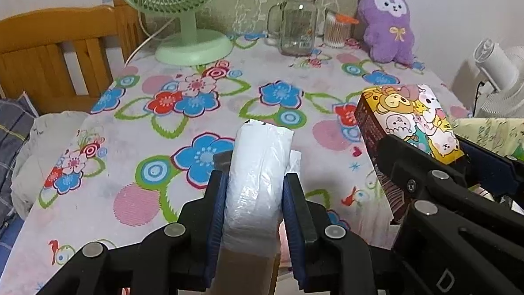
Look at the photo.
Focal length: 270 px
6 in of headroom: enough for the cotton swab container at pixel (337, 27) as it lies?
Yes
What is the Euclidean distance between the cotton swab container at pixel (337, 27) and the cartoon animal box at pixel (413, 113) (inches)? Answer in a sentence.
The distance is about 20.3 in.
